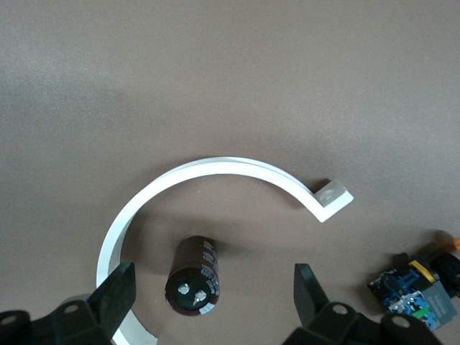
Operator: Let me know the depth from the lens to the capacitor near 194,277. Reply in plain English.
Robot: It's 14.9 cm away.
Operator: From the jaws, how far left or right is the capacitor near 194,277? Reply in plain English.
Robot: 1.0 cm to the left or so.
